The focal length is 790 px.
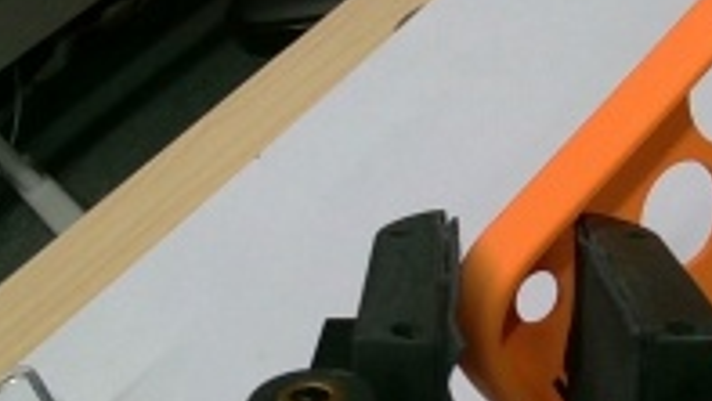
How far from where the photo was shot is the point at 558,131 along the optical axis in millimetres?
366

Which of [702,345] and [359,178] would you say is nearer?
[702,345]

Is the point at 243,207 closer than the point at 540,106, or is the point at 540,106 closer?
the point at 540,106

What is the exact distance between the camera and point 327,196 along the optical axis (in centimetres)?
39.7

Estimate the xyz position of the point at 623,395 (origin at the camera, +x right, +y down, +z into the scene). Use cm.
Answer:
(2.8, 2.0, 7.8)

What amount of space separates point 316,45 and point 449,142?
0.595 ft

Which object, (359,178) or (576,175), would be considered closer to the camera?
(576,175)

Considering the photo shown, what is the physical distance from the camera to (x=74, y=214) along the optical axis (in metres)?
1.597

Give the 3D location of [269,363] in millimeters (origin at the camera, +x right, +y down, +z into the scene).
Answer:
(-36, 69, 336)

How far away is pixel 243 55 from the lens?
183.2cm

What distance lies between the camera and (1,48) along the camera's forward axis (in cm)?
162.2

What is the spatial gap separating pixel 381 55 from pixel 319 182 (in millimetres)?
98

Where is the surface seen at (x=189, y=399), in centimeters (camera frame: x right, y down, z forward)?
(-7.0, 8.5, 33.9)

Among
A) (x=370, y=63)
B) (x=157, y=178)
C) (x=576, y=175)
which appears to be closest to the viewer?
(x=576, y=175)

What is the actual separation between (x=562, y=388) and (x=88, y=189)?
1.680 metres

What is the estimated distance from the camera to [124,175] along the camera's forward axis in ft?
5.502

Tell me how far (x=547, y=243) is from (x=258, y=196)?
328 millimetres

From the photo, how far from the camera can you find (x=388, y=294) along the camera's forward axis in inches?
3.38

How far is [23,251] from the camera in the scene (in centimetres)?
160.4

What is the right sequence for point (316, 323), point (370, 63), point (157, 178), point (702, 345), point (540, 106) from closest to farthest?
point (702, 345), point (316, 323), point (540, 106), point (370, 63), point (157, 178)

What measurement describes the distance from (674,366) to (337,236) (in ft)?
0.999

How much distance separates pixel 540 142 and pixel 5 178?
1.621m

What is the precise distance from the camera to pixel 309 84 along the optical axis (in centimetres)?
51.1
